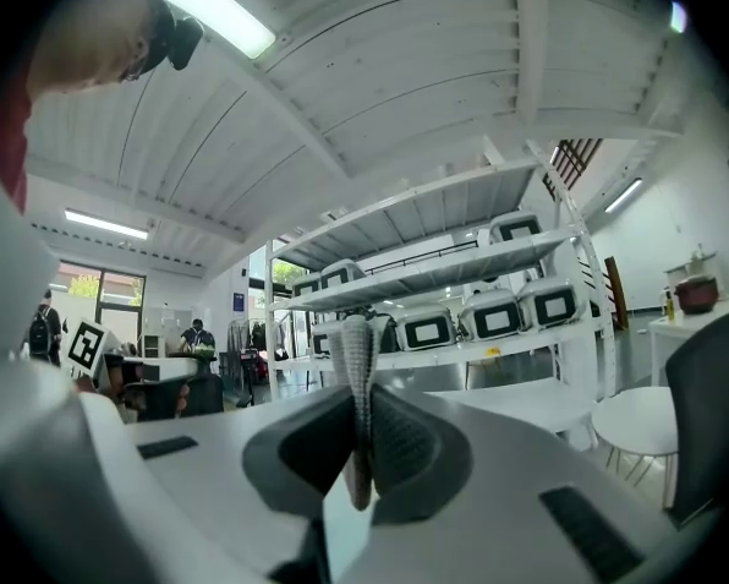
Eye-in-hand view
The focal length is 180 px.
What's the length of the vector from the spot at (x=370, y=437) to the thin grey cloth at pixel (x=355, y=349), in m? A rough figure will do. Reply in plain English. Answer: The distance from the spot at (x=370, y=437) to the thin grey cloth at pixel (x=355, y=349) is 0.05 meters.
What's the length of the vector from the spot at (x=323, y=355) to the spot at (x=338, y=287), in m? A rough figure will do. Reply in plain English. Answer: The distance from the spot at (x=323, y=355) to the spot at (x=338, y=287) is 0.49 meters.
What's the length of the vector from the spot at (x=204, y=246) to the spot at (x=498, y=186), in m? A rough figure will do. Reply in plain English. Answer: The distance from the spot at (x=204, y=246) to the spot at (x=498, y=186) is 4.17 meters.
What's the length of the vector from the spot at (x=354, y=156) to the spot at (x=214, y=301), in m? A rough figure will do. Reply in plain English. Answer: The distance from the spot at (x=354, y=156) to the spot at (x=214, y=301) is 4.03 meters.
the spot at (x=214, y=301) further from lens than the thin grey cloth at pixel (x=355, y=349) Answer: Yes
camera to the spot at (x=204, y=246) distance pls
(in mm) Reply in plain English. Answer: Measured from the camera, the spot at (x=204, y=246) is 2699 millimeters away.
